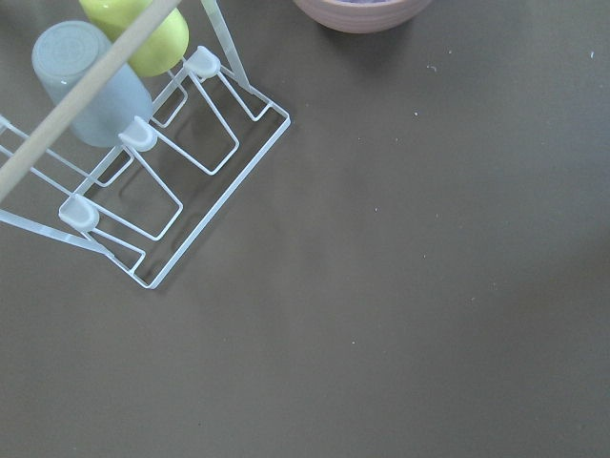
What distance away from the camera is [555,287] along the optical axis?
0.418 metres

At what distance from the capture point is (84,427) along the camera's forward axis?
422 millimetres

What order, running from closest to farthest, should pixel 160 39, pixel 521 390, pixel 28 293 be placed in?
pixel 160 39, pixel 521 390, pixel 28 293

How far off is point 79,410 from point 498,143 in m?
0.489

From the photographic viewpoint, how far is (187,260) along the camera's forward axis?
44.6 cm

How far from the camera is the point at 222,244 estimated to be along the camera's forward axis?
447 mm

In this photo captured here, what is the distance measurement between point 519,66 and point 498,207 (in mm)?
156

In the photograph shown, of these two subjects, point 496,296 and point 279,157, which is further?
point 279,157

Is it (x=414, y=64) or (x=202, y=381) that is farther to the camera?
(x=414, y=64)

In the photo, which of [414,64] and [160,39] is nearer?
[160,39]

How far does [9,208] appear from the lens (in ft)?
1.537

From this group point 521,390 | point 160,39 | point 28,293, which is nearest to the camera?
point 160,39

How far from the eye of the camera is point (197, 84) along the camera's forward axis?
343mm

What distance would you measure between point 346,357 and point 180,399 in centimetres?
16.2

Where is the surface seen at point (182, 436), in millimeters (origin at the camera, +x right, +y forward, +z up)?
(-115, 414, -191)

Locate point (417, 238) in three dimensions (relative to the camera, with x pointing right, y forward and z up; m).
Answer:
(0.110, 0.436, -0.006)

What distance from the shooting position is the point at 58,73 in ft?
1.041

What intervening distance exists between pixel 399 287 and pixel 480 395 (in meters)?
0.120

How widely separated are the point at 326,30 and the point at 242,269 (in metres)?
0.276

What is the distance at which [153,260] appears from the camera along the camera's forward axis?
44.9cm

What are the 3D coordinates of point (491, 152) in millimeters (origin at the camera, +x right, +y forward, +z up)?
(188, 447, 80)

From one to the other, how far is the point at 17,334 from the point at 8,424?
85 mm

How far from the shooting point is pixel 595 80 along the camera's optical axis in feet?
1.492
